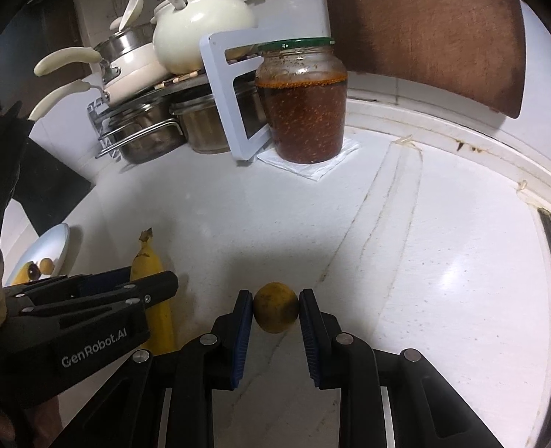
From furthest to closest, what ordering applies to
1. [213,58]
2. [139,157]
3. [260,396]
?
[139,157], [213,58], [260,396]

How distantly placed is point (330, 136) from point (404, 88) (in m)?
0.16

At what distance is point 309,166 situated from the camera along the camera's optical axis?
25.6cm

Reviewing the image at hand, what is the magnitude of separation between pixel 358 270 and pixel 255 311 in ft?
0.28

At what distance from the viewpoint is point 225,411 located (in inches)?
3.95

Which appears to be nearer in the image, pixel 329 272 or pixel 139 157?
pixel 329 272

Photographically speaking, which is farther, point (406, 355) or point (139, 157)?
point (139, 157)

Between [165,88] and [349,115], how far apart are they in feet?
0.89

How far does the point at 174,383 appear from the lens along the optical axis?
0.05 meters

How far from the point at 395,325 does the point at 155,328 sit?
0.16 metres

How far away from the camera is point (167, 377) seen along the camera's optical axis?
59 millimetres

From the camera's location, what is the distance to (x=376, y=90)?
0.908 ft

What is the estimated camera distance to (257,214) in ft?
0.71

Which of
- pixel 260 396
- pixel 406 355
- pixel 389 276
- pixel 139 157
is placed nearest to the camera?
pixel 406 355

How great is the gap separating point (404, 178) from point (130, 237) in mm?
320

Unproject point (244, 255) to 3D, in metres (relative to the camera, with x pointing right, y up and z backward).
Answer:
(-0.025, -0.026, -0.185)

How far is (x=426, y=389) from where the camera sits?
0.04 m

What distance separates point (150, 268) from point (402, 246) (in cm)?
19.5

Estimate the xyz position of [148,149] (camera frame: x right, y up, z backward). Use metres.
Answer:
(-0.236, 0.142, -0.360)

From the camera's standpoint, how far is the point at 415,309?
12.6 cm

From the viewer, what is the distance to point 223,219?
0.725 ft

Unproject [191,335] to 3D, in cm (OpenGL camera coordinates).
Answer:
(-6.0, -7.9, -14.0)

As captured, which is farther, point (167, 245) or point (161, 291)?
point (167, 245)
